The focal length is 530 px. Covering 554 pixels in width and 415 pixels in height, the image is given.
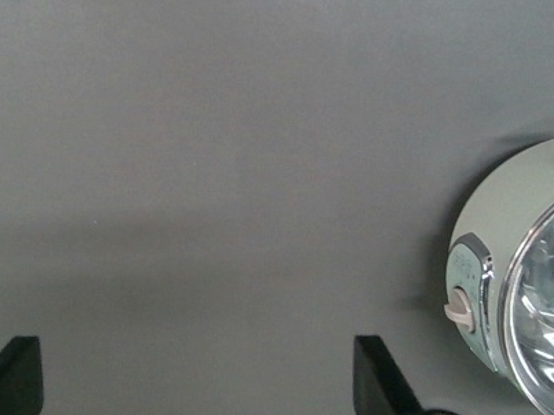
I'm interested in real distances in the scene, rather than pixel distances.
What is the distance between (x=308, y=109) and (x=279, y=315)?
0.224 meters

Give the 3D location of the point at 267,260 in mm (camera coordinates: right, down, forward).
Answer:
(-12, 55, 571)

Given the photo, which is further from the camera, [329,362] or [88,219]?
[329,362]

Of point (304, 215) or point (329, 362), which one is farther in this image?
point (329, 362)

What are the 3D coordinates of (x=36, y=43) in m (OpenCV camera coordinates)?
(-0.242, -0.165, 0.504)

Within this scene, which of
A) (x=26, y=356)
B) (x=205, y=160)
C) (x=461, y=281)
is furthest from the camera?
(x=205, y=160)

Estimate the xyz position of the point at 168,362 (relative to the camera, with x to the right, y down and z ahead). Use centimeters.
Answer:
(-12.3, 17.3, 59.9)

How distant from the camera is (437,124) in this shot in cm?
53.9

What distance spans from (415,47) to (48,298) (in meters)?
0.468

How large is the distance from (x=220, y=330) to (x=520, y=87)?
39.4 cm

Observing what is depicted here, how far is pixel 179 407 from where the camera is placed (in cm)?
61.5

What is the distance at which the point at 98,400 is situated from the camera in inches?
24.03

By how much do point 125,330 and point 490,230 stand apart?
15.16 inches

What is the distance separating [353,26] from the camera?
0.511 meters

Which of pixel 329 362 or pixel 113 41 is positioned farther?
pixel 329 362

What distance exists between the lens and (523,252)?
431 millimetres

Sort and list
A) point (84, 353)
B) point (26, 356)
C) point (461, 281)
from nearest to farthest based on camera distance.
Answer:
point (26, 356) → point (461, 281) → point (84, 353)

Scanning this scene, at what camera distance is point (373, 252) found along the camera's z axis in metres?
0.572

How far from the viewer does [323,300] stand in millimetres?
585

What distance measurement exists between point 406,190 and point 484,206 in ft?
0.265

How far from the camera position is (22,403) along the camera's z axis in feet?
0.455

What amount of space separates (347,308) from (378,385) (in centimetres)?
46.8

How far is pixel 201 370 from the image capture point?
60.3cm
